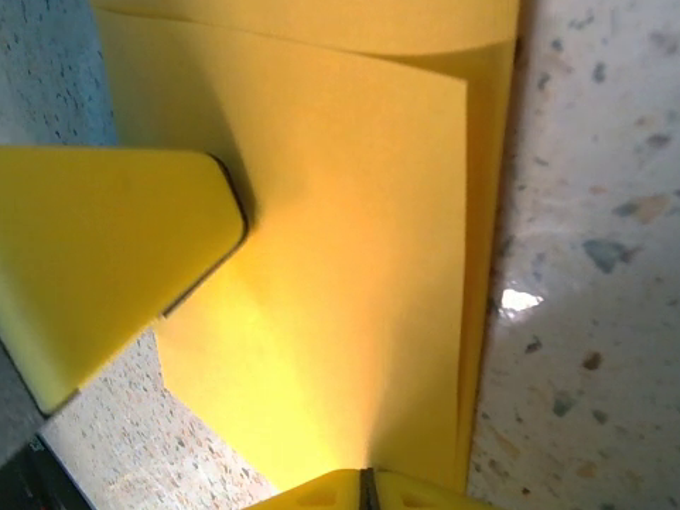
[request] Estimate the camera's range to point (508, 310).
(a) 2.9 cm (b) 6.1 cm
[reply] (b)
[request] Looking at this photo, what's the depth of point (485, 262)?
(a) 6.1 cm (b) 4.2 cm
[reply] (a)
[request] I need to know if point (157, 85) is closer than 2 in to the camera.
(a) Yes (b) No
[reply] (b)
